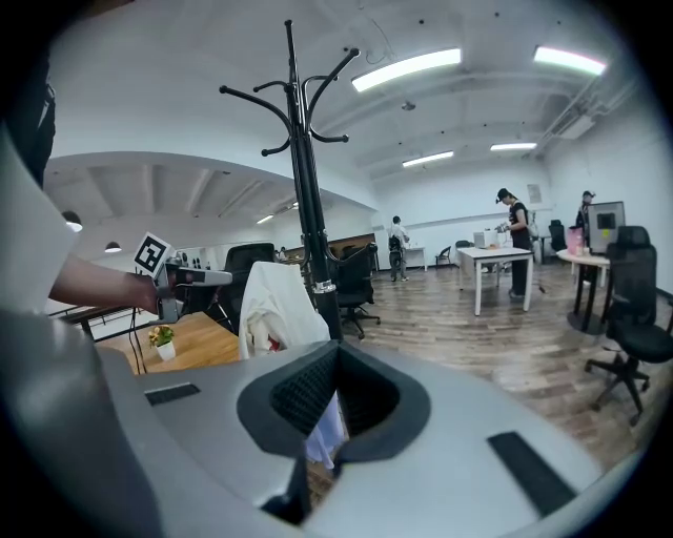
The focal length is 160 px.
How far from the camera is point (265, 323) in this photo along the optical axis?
249 millimetres

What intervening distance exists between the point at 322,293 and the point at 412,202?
5124 millimetres

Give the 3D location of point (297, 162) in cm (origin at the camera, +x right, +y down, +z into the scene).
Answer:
(-9.6, -23.2, 31.3)

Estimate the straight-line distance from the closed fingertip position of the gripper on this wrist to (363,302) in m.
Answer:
1.73

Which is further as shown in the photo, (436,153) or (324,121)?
(436,153)

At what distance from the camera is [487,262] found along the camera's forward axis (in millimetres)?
1450

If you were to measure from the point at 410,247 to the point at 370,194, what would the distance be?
6.540 ft

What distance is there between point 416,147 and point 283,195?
431.1 centimetres

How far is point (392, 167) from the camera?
412.7cm

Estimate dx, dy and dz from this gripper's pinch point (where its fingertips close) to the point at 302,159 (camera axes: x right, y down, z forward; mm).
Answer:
(-77, -292, 205)

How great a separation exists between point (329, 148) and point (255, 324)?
367.4cm

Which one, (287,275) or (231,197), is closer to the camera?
(287,275)

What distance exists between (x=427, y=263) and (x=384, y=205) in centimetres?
232.2

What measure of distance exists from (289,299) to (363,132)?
3.91m

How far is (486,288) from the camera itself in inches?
87.85

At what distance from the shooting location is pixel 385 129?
2708 millimetres

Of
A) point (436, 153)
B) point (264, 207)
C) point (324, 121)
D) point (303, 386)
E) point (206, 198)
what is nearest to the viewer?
point (303, 386)

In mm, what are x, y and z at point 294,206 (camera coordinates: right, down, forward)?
(-1525, -2027, 5110)

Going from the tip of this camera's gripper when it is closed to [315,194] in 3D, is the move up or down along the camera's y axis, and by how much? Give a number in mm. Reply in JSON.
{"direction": "up", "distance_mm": 208}

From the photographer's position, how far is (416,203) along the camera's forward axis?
173.43 inches

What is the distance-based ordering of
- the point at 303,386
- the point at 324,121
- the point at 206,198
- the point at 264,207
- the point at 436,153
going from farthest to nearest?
the point at 264,207 > the point at 206,198 > the point at 436,153 > the point at 324,121 > the point at 303,386

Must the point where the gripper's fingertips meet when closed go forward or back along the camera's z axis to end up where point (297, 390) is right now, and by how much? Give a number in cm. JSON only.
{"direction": "back", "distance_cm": 3.4}

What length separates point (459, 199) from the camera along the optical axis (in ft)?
12.30

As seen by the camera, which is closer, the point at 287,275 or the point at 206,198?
the point at 287,275

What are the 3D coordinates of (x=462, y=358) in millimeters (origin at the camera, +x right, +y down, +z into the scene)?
(1044, 795, 1045)

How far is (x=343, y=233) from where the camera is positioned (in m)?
5.93

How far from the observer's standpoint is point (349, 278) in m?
2.22
